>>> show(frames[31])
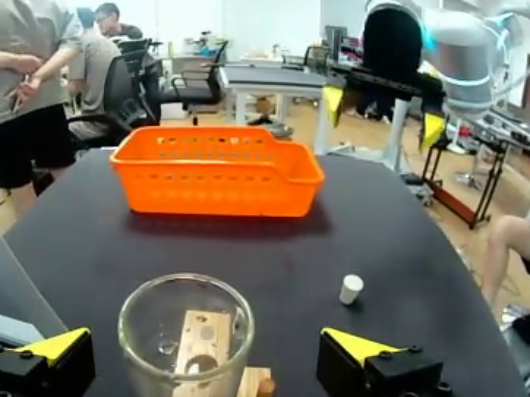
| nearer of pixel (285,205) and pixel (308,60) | pixel (285,205) |
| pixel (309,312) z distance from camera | 0.31 m |
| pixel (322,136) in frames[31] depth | 1.96 m |
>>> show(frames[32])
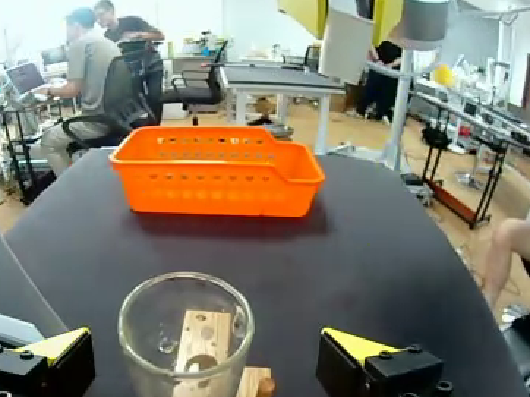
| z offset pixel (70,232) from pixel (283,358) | 0.12 m |
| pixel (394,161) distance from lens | 2.36 m |
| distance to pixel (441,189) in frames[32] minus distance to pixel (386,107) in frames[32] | -1.95 m |
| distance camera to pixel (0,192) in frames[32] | 1.84 m |
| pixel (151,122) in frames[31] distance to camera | 1.86 m |
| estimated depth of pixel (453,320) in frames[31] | 0.30 m |
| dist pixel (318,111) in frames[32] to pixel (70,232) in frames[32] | 4.18 m |
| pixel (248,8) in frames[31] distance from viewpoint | 4.31 m |
